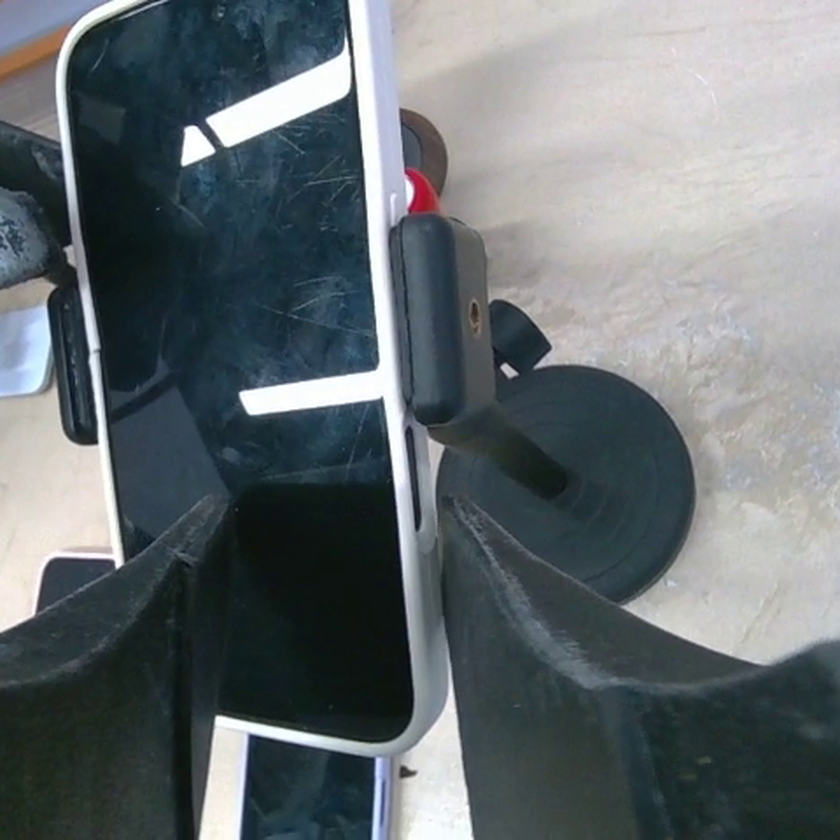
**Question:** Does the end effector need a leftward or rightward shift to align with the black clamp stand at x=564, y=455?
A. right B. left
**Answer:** A. right

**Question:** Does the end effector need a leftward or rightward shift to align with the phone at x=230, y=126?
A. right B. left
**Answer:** B. left

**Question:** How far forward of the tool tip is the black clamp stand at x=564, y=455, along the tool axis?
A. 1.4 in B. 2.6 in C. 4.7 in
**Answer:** C. 4.7 in

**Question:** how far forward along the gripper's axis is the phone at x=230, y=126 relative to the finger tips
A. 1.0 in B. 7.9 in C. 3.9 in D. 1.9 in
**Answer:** D. 1.9 in

